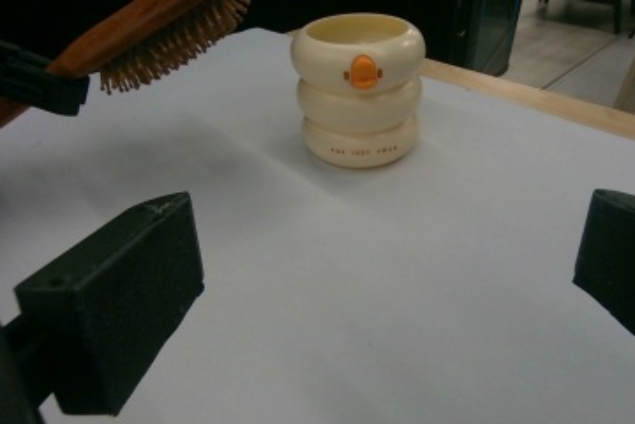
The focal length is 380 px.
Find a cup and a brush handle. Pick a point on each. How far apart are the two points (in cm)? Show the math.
Cup: at (357, 50), depth ≈ 25.7 cm
Brush handle: at (92, 52), depth ≈ 23.9 cm
Difference across the image ≈ 16.7 cm
Depth difference = 25.7 − 23.9 = 1.8 cm
Distance = √(difference across the image² + depth difference²) = √(16.7² + 1.8²) = 16.8 cm
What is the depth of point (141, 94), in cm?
44.3
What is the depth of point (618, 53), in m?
2.490
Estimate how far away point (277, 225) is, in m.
0.272
